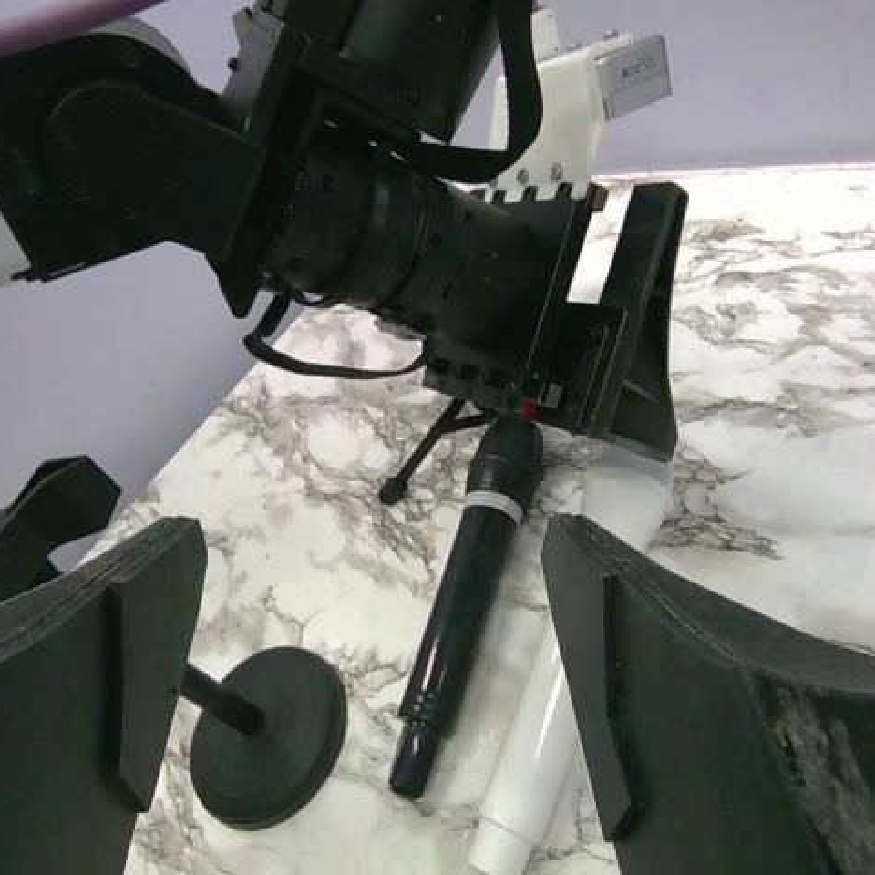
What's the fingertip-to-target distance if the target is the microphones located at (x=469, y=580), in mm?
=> 273 mm
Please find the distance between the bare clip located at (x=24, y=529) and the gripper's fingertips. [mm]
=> 225 mm
